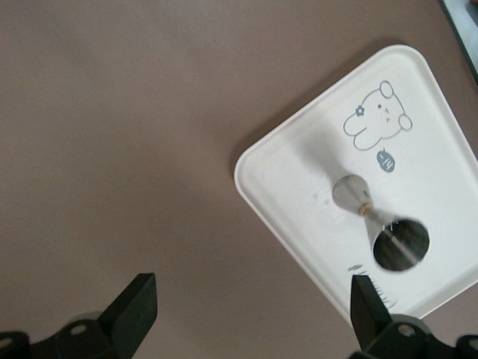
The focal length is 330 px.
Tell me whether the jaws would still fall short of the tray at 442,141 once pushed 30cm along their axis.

No

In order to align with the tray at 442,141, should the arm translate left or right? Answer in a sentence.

In this image, the tray at 442,141 sits on the gripper's right.

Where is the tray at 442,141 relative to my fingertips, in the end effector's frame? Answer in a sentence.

Measured from the fingertips in the tool frame, the tray at 442,141 lies 19.0cm right, 7.5cm up and 19.6cm forward.

